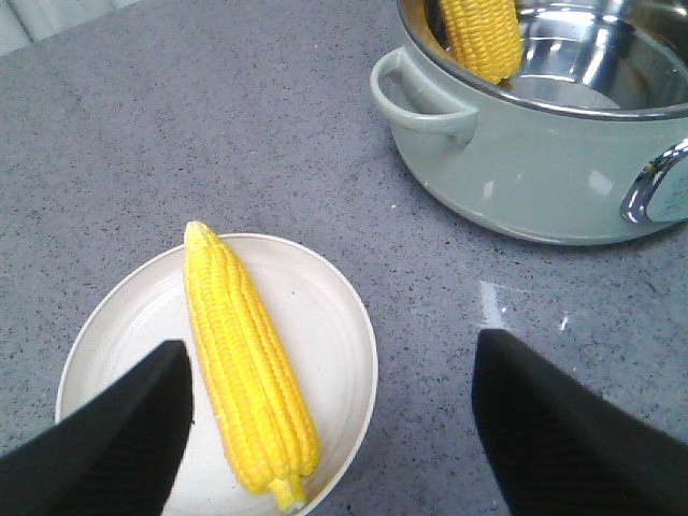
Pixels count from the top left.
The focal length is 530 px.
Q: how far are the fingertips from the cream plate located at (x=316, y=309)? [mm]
243 mm.

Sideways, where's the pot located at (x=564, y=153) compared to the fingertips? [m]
Right: 0.127 m.

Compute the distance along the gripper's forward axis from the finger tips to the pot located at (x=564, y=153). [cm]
18.3 cm.

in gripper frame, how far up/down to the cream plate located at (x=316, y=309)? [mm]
Down: 109 mm.

